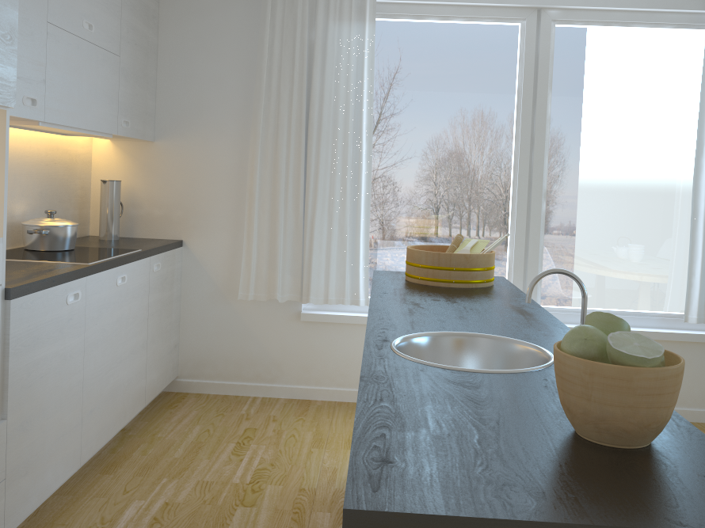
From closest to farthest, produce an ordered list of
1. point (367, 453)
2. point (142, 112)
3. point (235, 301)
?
1. point (367, 453)
2. point (142, 112)
3. point (235, 301)

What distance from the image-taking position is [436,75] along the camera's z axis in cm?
425

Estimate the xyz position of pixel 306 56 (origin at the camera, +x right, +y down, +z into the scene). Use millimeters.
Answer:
(-273, -1243, 4117)

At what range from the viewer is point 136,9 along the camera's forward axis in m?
3.83

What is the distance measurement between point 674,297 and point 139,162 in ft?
11.2

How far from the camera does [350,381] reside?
14.4ft

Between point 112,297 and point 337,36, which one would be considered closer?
point 112,297

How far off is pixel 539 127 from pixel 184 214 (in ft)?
7.36

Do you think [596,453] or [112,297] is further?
[112,297]

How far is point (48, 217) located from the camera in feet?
11.4

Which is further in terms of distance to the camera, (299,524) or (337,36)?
(337,36)

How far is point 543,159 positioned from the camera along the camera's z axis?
4249 millimetres

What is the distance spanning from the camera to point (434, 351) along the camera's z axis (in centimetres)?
193

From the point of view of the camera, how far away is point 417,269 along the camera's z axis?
290cm

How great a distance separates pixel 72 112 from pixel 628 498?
9.54 ft

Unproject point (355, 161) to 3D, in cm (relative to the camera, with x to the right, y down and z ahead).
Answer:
(2, -62, 420)

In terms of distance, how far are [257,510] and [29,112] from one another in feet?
6.08

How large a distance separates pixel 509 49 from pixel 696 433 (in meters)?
3.40

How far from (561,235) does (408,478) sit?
3.58 metres

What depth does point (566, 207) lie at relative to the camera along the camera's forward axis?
431 cm

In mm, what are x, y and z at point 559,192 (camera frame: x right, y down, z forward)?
(1276, -440, 4297)

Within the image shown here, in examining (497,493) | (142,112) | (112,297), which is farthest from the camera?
(142,112)

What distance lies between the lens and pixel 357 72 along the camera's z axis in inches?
164
